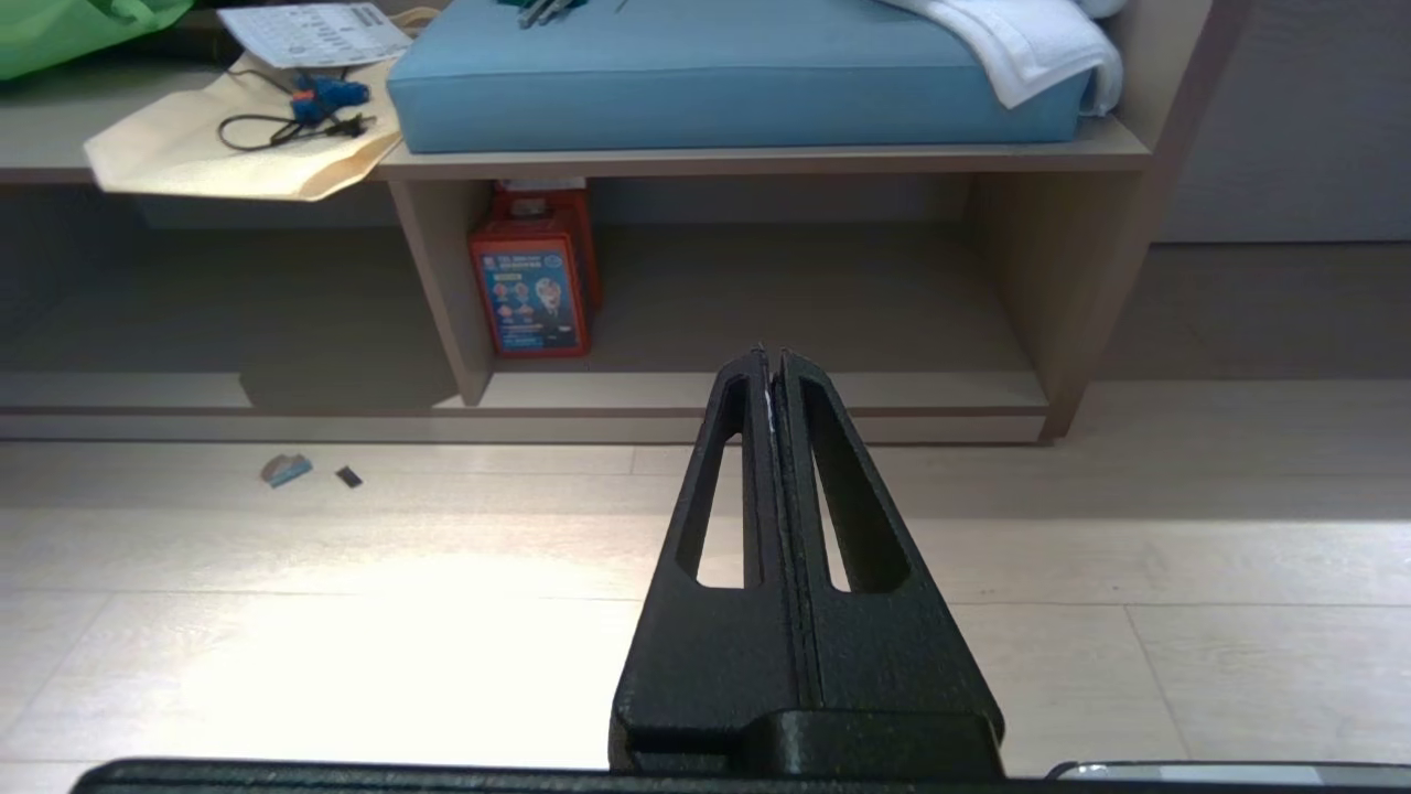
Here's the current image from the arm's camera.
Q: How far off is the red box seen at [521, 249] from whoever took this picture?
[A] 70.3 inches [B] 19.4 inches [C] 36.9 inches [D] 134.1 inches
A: C
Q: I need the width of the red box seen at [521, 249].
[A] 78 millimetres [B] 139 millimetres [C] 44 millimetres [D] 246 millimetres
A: B
